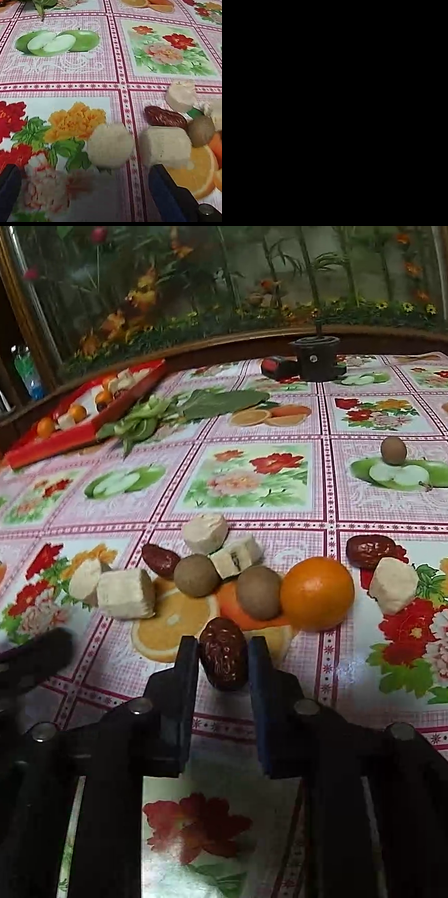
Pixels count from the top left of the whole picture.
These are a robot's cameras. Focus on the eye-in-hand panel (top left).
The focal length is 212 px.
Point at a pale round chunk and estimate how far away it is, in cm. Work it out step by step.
Position in the image: (110, 146)
Edge pixels: (91, 163), (127, 130)
Apparent span = √((127 − 91)² + (163 − 130)²) = 49 px
Actual span ≈ 2.7 cm
Depth = focal length × actual span ÷ apparent span = 212 × 2.7 ÷ 49 = 11.7 cm
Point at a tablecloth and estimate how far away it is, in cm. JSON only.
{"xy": [53, 71], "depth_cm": 17.0}
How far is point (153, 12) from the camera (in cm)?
24.1
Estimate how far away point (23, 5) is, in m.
0.252
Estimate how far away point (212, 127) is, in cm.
12.2
